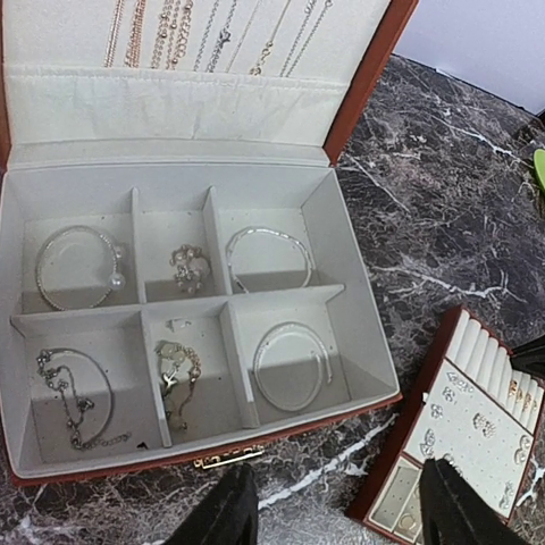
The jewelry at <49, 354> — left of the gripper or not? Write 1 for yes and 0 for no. 1
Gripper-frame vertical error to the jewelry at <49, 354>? down by 3.9 cm
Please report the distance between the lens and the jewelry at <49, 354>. ~19.6 cm
